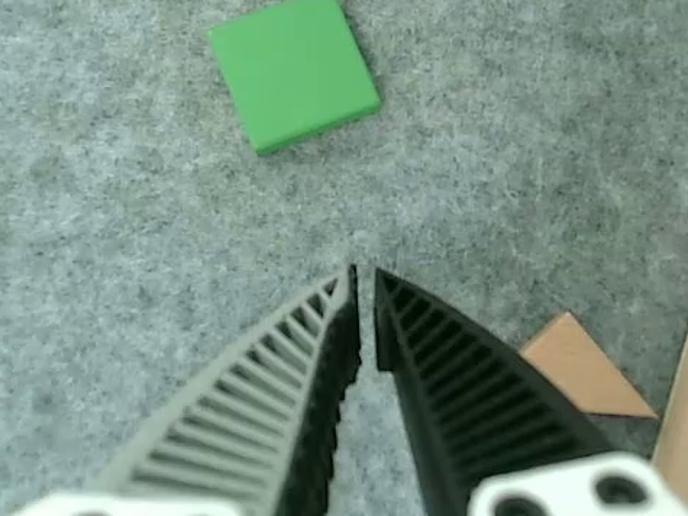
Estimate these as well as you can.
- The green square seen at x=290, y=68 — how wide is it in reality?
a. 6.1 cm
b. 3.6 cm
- b. 3.6 cm
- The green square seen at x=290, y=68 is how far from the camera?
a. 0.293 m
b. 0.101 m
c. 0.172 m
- c. 0.172 m
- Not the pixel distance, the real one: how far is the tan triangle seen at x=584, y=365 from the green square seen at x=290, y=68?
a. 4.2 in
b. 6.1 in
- a. 4.2 in
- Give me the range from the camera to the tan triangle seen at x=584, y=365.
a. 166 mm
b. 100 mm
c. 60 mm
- a. 166 mm
